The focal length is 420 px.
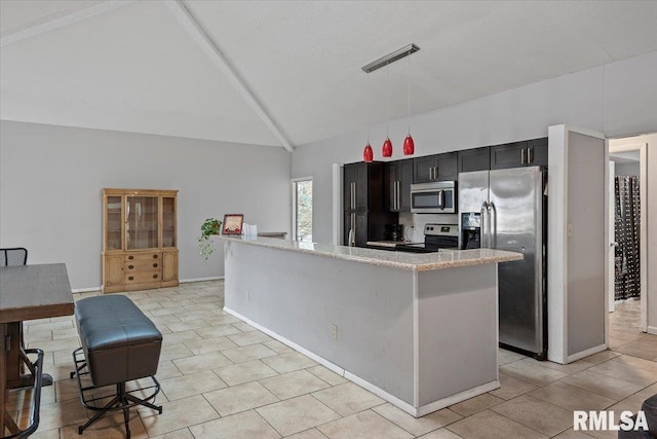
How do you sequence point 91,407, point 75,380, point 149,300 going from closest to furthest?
point 91,407 → point 75,380 → point 149,300

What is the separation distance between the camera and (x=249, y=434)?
2.56 m

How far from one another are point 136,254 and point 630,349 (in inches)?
268

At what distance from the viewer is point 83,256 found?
687 centimetres

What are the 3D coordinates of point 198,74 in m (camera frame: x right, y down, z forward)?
(-1.89, -2.10, 6.16)

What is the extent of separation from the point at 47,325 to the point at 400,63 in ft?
16.9

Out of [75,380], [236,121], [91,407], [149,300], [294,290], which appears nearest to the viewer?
[91,407]

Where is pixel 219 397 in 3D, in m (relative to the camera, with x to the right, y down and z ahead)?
(-0.79, 1.29, 3.08)

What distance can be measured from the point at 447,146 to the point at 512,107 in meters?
1.01

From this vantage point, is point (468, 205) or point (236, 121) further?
point (236, 121)

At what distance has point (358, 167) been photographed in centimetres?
640

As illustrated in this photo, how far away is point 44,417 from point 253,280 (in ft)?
8.20

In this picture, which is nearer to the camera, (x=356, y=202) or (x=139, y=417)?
(x=139, y=417)

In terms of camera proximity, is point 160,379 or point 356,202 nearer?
point 160,379

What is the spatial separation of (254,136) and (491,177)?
5.25 meters

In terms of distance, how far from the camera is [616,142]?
515 cm

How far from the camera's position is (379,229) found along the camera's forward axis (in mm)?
6301

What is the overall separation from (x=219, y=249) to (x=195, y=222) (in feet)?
2.32

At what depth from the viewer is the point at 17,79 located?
5.64m

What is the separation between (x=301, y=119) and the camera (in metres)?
7.33

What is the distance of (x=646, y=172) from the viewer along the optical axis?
494 centimetres

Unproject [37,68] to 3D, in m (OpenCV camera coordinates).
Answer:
(-3.76, -1.95, 5.48)

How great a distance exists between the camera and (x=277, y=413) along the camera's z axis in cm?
283
